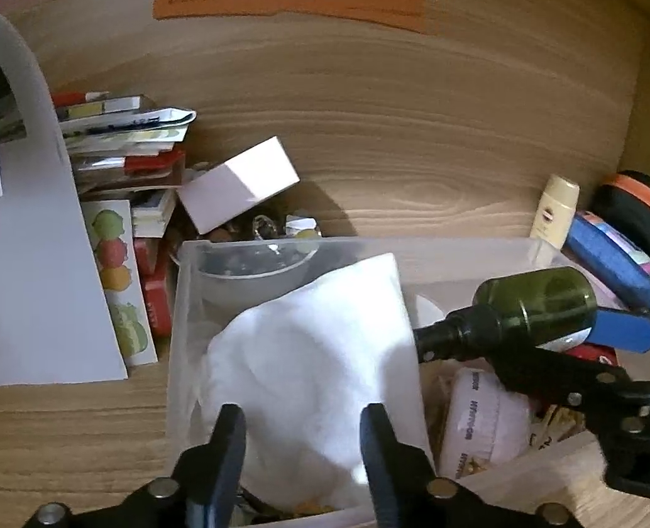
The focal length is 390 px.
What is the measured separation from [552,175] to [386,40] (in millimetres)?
217

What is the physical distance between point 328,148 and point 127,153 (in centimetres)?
17.9

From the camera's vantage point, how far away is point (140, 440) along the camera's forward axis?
0.575 ft

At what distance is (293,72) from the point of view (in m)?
0.270

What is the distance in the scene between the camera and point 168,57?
238 millimetres

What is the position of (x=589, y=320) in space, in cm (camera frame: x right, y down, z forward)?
(12.4, 2.2, 14.8)

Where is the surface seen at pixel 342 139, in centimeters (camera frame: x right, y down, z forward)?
(1.5, -10.3, 30.7)

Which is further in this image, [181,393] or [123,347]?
[123,347]

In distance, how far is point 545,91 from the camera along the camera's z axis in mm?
321

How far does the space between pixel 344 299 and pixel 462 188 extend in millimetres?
263

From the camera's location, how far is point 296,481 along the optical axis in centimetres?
12.3

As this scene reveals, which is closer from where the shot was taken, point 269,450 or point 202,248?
point 269,450

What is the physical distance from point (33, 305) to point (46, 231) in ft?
0.163

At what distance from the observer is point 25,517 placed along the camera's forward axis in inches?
4.64

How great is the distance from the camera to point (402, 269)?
9.57 inches

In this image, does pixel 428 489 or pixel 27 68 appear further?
pixel 27 68

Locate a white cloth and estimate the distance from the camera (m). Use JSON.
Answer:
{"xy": [310, 364], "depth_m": 0.137}

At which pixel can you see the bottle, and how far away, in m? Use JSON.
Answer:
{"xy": [534, 307], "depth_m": 0.143}

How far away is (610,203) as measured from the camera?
1.133 ft
